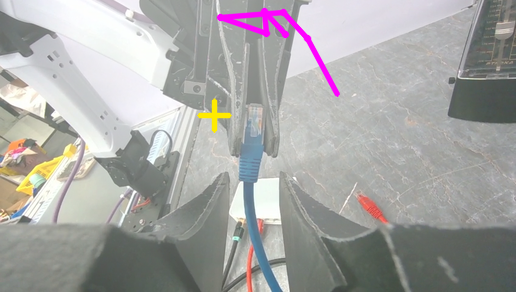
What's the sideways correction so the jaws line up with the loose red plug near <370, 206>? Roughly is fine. right 15cm
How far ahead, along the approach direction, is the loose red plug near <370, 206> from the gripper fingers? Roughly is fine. 7cm
